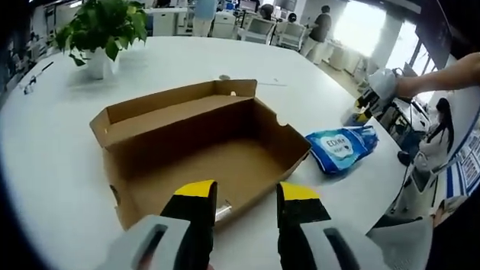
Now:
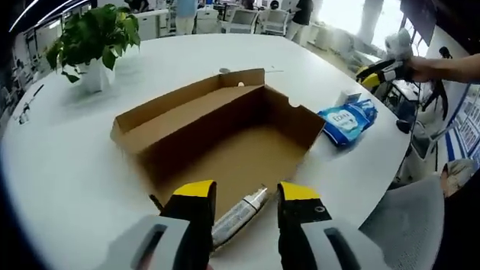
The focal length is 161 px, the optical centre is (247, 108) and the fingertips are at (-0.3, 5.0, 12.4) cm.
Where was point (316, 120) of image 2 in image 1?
[302, 142]
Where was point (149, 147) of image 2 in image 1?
[121, 143]
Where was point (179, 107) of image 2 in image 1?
[170, 107]
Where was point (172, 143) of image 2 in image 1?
[147, 143]
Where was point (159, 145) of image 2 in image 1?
[133, 142]
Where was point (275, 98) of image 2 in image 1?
[263, 112]
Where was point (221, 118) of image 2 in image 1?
[205, 125]
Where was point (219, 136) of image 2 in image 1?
[200, 144]
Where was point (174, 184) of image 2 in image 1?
[146, 183]
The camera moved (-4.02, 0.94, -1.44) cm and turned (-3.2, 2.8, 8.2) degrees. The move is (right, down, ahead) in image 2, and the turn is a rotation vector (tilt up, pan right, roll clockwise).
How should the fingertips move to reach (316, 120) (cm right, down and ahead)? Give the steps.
In image 1: (302, 142)
Lens distortion: too large to triangulate
Depth by eye ≈ 28.8 cm
Right of the camera ≈ 13.3 cm
Down from the camera ≈ 2.2 cm
Offset = (right, down, depth) − fingertips = (13.3, 2.2, 28.8) − (-0.3, 5.0, 12.4) = (13.6, -2.8, 16.4) cm
If I closed now, would that point be between the fingertips? no
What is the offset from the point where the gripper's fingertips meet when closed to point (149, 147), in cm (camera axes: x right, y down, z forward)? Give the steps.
In image 1: (121, 143)
Lens distortion: too large to triangulate
Depth by eye ≈ 18.3 cm
Right of the camera ≈ -13.2 cm
Down from the camera ≈ 5.3 cm
Offset = (right, down, depth) − fingertips = (-13.2, 5.3, 18.3) − (-0.3, 5.0, 12.4) = (-12.9, 0.3, 5.9) cm
If I closed now, would that point be between the fingertips? no
